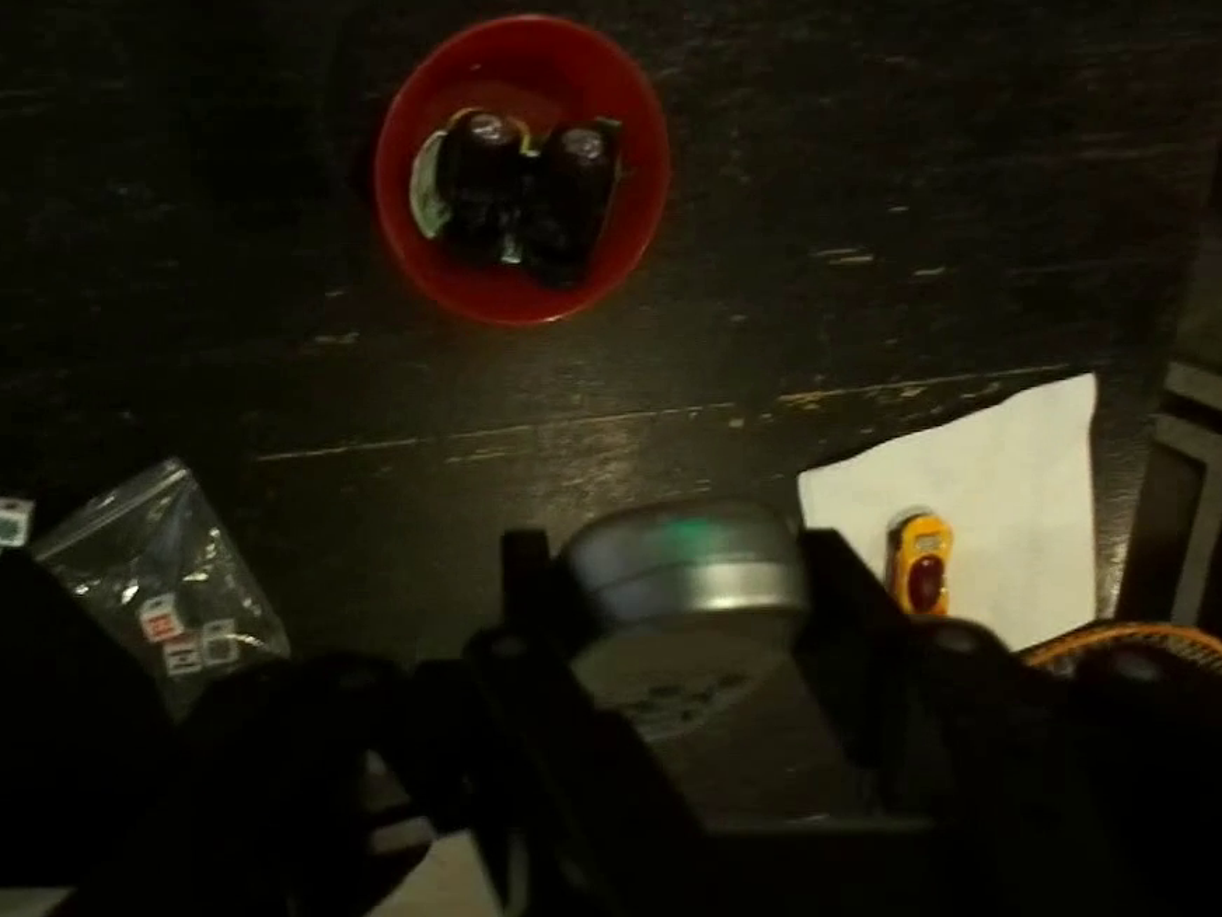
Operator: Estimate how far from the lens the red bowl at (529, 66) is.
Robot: The red bowl at (529, 66) sits about 16.3 inches away.
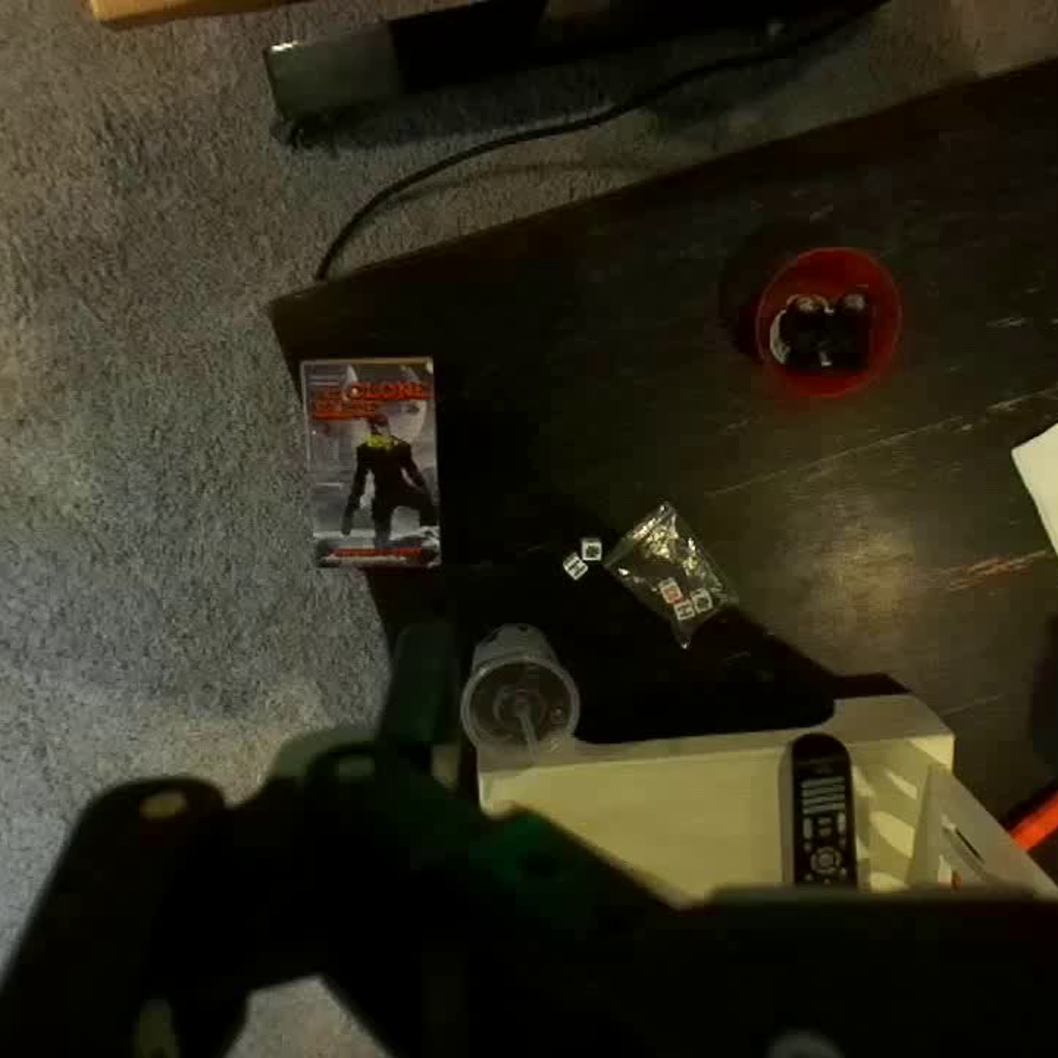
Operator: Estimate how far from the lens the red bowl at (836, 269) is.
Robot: The red bowl at (836, 269) sits about 34.0 inches away.
